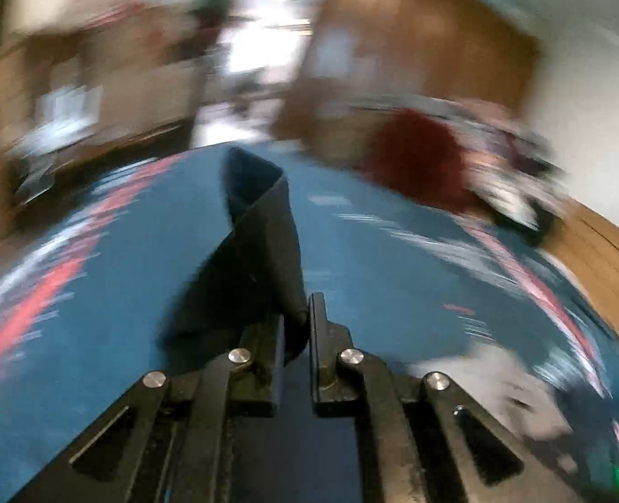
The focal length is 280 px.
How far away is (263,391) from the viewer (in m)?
0.073

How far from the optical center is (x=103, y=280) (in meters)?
0.228

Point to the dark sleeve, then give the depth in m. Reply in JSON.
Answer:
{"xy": [250, 237], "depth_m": 0.112}

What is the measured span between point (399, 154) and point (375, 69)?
2.578 feet

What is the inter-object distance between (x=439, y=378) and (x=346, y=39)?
2107 mm

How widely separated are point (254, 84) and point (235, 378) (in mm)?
2126

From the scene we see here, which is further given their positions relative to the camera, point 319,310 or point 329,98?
point 329,98

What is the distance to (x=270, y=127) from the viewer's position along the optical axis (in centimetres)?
182.6

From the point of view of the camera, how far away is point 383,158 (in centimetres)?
135.7

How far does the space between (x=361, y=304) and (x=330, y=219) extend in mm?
264

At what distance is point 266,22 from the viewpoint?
5.045 feet

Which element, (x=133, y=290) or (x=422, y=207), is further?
(x=422, y=207)

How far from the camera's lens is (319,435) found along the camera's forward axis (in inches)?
8.26

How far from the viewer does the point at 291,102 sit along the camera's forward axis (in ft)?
5.686

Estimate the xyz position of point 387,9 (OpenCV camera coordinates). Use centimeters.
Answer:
(60.5, -174.5, 138.8)

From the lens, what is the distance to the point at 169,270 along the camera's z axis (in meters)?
0.279

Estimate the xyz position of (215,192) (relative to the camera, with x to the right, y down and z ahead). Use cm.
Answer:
(-17.1, -10.8, 47.9)

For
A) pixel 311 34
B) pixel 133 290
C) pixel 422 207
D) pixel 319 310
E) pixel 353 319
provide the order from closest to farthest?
pixel 319 310
pixel 133 290
pixel 353 319
pixel 422 207
pixel 311 34
